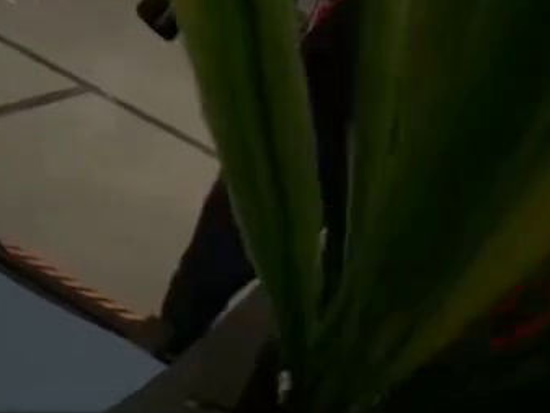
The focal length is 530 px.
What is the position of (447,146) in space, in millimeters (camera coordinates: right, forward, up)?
(21, 65, 7)

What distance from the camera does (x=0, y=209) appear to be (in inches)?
67.73

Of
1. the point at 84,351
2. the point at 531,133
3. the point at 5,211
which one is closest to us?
the point at 531,133

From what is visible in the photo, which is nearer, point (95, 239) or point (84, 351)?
point (84, 351)

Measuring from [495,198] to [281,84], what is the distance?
0.099ft

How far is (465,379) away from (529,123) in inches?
1.28

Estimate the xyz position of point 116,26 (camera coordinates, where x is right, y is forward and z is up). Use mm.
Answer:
(-1038, 3512, 1180)

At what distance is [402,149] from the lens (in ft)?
0.222

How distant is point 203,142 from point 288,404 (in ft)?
8.448

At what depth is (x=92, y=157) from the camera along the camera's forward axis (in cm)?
216.0

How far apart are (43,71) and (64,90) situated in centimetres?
21.0

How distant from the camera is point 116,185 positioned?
6.751 feet

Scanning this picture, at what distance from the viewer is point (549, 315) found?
6.9 centimetres

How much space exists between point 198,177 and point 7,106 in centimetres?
85.3

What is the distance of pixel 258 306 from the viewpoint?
0.090 metres

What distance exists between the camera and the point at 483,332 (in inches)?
2.82

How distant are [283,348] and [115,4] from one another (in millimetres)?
4244

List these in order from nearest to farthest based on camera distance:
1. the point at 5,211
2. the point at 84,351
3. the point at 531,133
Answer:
1. the point at 531,133
2. the point at 84,351
3. the point at 5,211

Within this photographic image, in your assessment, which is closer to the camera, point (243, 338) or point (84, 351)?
point (243, 338)

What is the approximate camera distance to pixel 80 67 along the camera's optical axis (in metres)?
2.806

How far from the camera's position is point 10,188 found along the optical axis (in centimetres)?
182.4

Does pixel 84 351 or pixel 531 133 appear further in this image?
pixel 84 351

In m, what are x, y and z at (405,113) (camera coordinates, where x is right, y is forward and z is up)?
(0.017, 0.068, 0.012)
